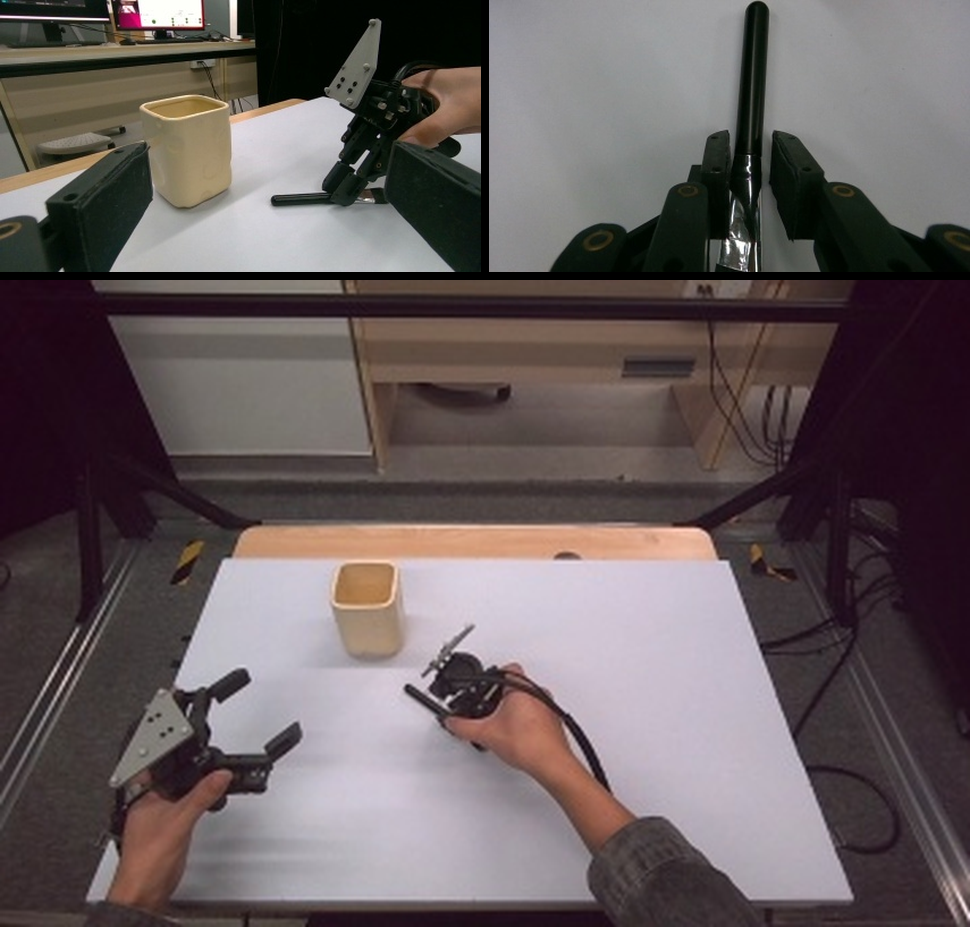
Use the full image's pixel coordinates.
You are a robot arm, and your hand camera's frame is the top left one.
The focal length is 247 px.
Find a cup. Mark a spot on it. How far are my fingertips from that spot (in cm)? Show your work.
Where the fingertips would meet: pixel (261, 151), depth ≈ 11.4 cm
Cup: pixel (189, 149), depth ≈ 24.7 cm
Ahead = object depth − fingertip depth = 24.7 − 11.4 = 13.3 cm
Right of the fingertips ≈ -6.1 cm
Down from the fingertips ≈ 0.7 cm
Distance = √(ahead² + right² + down²) = √(13.3² + (-6.1)² + 0.7²) = 14.6 cm
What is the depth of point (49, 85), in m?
1.142
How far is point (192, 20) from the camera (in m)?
1.818
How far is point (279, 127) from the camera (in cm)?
51.5
